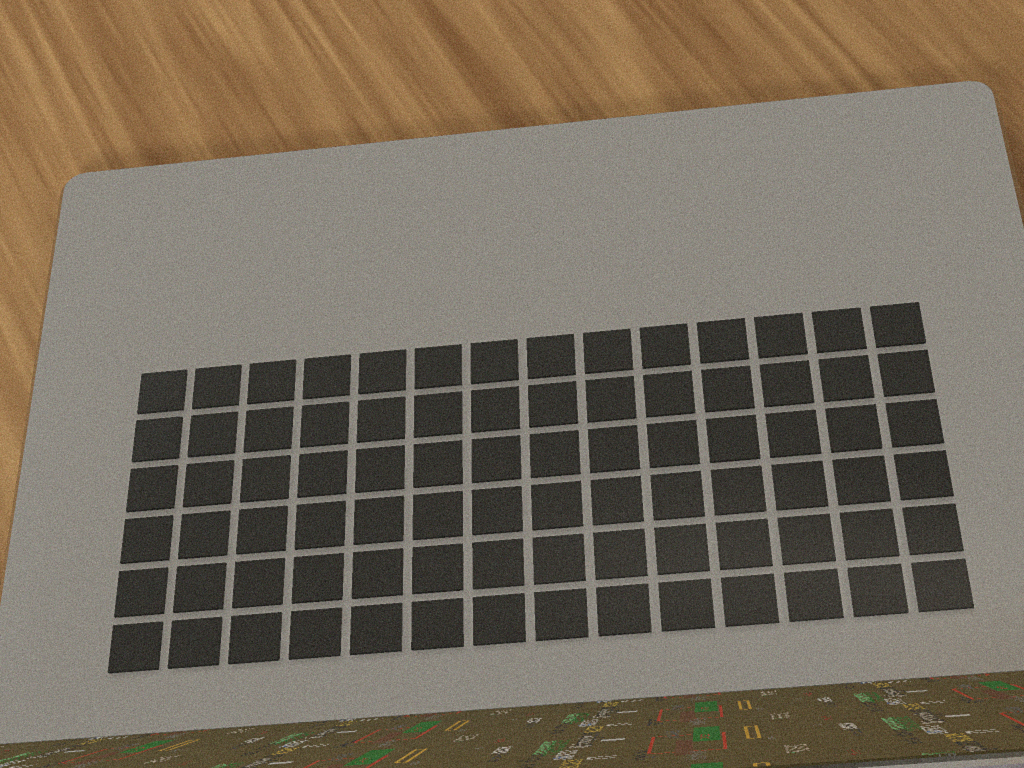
> What depth does the camera see the spot at pixel column 944, row 694 at in centimetres? Number only.
44.6
> In terms of distance from the camera, by what margin does the spot at pixel column 218, row 297 exceed the spot at pixel column 743, row 576 in centimetres? Number only.
8.7
> Along the viewing direction, how far away is the laptop at column 534, row 451 in centimetres? Number only.
57.5
> Taking the spot at pixel column 315, row 745 as the closer one, how much farther is the spot at pixel column 820, row 267 in centimetres? Number only.
15.9
